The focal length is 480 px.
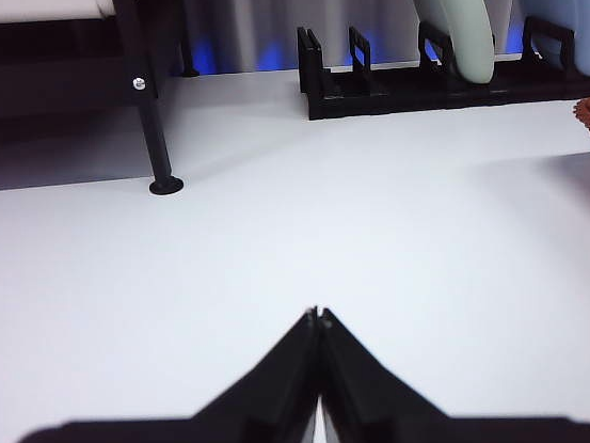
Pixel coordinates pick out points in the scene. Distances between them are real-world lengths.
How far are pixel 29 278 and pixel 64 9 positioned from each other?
18.5cm

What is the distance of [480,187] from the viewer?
39.7 centimetres

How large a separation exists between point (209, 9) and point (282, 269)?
520 mm

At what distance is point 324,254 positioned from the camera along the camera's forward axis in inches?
12.99

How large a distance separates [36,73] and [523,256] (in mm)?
356

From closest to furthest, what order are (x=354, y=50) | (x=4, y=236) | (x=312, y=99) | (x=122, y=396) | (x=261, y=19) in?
(x=122, y=396)
(x=4, y=236)
(x=312, y=99)
(x=354, y=50)
(x=261, y=19)

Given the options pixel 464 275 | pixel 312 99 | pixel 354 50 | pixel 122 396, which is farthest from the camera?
pixel 354 50

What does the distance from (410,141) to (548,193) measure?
14.8 cm

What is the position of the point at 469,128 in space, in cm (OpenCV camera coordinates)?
(18.5, -9.8, 50.5)

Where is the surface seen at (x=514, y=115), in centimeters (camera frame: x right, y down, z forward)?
(24.3, -11.7, 52.9)

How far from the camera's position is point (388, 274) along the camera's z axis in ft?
1.010

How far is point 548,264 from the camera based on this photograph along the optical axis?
30.7 centimetres

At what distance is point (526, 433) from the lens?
0.053m

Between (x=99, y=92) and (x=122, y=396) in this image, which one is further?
(x=99, y=92)

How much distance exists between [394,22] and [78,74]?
50.5 centimetres

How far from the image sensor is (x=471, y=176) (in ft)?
1.359

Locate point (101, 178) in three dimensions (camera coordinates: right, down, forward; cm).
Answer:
(-17.2, -3.8, 44.4)

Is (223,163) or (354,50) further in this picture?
(354,50)

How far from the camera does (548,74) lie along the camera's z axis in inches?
23.15

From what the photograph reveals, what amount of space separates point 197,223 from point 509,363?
235 millimetres

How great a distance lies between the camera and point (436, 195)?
0.390 metres

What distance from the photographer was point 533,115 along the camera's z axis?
52.6cm

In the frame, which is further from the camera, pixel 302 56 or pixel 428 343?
pixel 302 56
